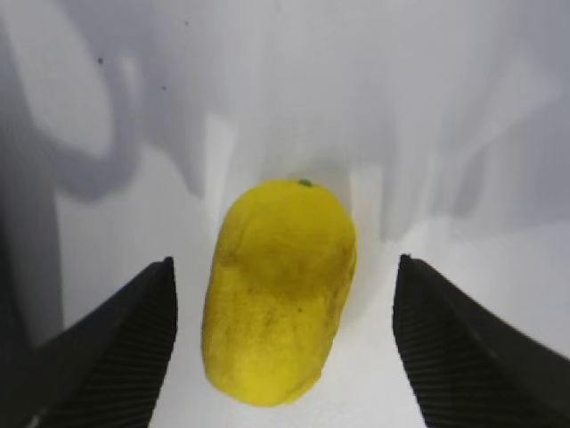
Relative to the camera, pixel column 113, row 105 sits at a depth of 7 in.
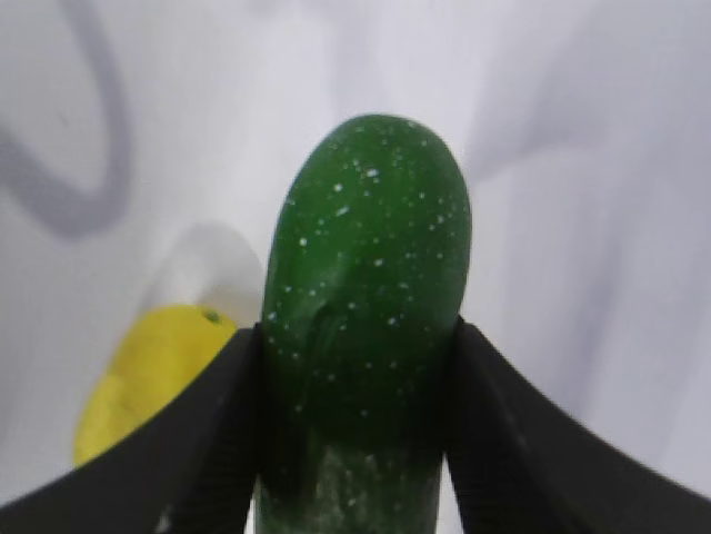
Relative to the camera, pixel column 176, row 200 sits at a depth of 8 in.
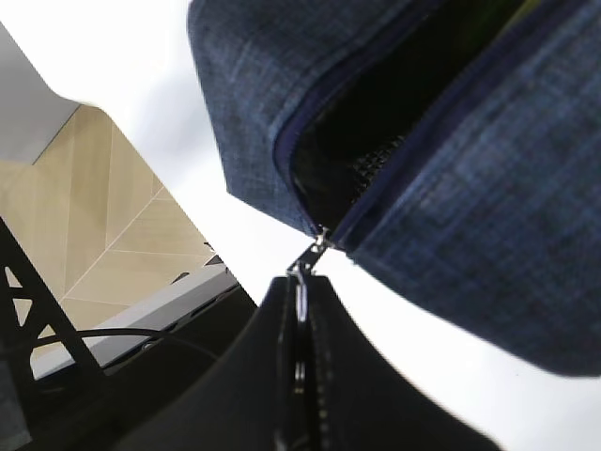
Relative to the camera, pixel column 188, row 241 sits at a depth of 51 in.
